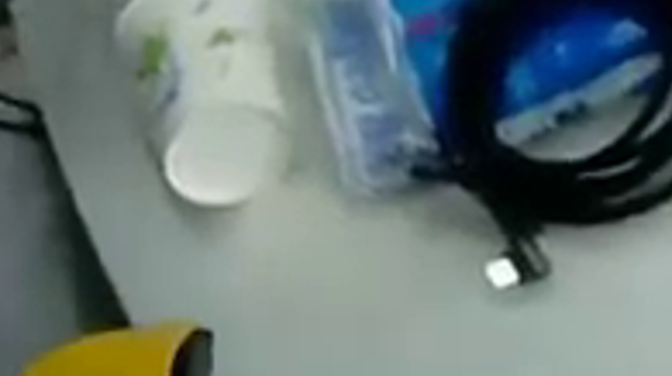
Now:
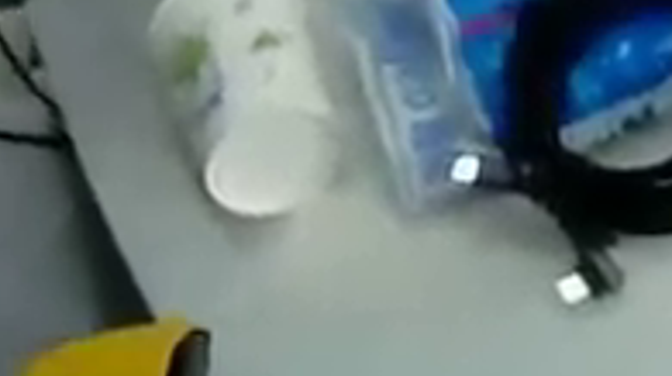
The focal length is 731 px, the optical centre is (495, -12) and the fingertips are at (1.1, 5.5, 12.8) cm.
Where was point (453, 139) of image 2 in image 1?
[398, 132]
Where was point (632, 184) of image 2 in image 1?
[562, 176]
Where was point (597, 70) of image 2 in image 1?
[534, 67]
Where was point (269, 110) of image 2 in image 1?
[223, 104]
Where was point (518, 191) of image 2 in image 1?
[453, 181]
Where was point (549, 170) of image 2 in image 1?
[481, 162]
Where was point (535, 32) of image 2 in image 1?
[475, 31]
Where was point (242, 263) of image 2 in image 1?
[202, 251]
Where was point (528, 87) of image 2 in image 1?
[467, 84]
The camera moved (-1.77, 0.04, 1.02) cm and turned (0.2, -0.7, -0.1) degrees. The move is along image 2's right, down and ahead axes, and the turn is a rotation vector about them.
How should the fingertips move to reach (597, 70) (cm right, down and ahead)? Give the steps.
In image 1: (534, 67)
Lens distortion: small
Without the rotation = (534, 67) rotated by (-0.2, 0.7, 0.1) degrees = (543, 70)
Parallax in x = 543 - 597 = -54 px
Pixels from centre = 543 - 495 = 48 px
Depth = (focal length × move right - pixels from centre × move ahead) / parallax = (731 × (-1.77) - 48 × 1.02) / (-54) = (-1293.87 - 48.96) / (-54) = -1342.83 / (-54) = 24.9 cm
Right of the camera = (x - centre x) × depth / focal length = (597 - 495) × 24.9 / 731 = 3.5 cm
Down from the camera = (y - centre y) × depth / focal length = (70 - (-12)) × 24.9 / 731 = 2.8 cm
Offset = (right, down, depth) - fingertips = (3.5, 2.8, 24.9) - (1.1, 5.5, 12.8) = (2.4, -2.7, 12.1) cm
If I closed now, would that point be between the fingertips? no
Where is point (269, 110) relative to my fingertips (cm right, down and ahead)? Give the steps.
In image 1: (223, 104)
Lens distortion: too large to triangulate
Depth ≈ 23.6 cm
Right of the camera ≈ -7.6 cm
Down from the camera ≈ 4.1 cm
Offset = (right, down, depth) - fingertips = (-7.6, 4.1, 23.6) - (1.1, 5.5, 12.8) = (-8.7, -1.4, 10.8) cm
If I closed now, would that point be between the fingertips? no
